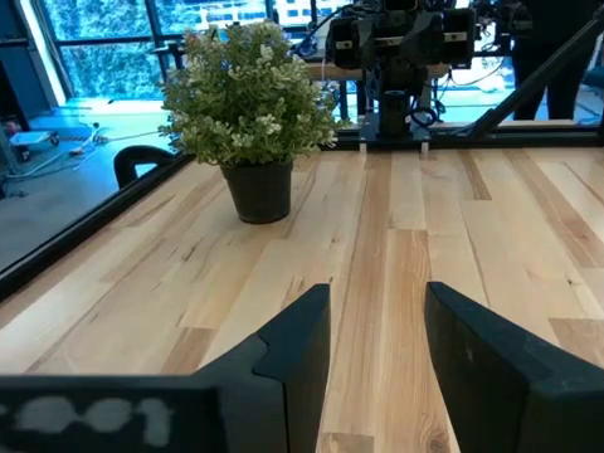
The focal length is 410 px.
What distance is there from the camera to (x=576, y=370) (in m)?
0.058

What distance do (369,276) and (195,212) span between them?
0.273 m

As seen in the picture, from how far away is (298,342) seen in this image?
0.072m

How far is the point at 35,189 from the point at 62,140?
1049 millimetres

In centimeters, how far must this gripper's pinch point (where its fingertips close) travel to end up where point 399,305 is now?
24.6

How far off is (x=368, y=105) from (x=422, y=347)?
569 mm

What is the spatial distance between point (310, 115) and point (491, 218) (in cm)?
24.0

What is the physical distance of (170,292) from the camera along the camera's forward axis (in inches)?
15.54

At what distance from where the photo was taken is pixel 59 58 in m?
4.542

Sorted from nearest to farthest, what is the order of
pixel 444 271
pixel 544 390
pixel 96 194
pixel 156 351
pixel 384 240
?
pixel 544 390
pixel 156 351
pixel 444 271
pixel 384 240
pixel 96 194

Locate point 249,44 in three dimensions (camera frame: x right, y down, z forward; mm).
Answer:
(-50, -178, 406)

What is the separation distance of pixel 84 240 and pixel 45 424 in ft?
1.719

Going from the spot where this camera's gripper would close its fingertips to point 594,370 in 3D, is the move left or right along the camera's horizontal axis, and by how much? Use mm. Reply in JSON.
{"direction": "right", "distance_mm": 24}

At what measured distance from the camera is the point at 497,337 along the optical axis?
2.76 inches

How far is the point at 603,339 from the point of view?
10.91 inches

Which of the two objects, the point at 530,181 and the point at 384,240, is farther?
the point at 530,181

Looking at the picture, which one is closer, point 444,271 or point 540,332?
point 540,332

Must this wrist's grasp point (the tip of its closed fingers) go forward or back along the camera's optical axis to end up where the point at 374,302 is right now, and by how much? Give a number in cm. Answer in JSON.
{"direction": "forward", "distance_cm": 23.9}

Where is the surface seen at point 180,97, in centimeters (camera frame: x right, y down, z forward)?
(-11.9, -12.8, 41.8)

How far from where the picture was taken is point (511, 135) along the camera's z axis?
0.674 meters

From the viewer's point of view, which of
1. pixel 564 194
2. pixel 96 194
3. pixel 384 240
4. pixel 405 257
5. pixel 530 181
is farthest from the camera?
pixel 96 194

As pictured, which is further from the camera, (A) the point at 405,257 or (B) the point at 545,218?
(B) the point at 545,218

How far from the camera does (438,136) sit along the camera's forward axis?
69.5cm

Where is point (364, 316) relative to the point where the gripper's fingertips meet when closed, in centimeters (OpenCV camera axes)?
(3.1, 5.4, 22.5)

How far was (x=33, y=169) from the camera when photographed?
3497 millimetres

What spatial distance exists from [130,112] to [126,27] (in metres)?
0.871

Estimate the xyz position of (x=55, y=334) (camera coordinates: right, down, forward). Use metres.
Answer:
(-0.203, 0.090, 0.359)
